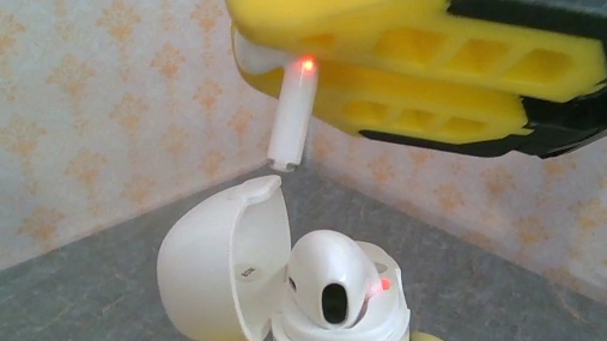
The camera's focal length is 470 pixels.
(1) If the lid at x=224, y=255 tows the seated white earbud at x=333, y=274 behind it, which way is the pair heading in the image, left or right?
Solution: Left
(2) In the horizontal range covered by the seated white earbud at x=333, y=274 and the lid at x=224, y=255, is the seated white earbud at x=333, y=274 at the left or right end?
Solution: Right
